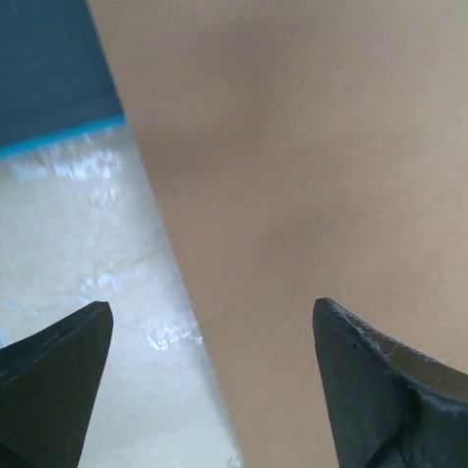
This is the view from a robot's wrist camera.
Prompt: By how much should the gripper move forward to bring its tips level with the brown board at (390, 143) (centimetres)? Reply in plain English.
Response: I'd say 19 centimetres.

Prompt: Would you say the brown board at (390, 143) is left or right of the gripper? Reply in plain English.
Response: Hmm, right.

